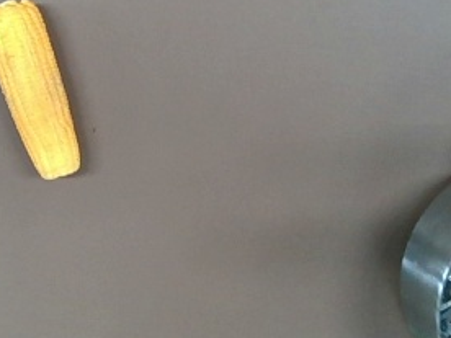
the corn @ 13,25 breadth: 5cm
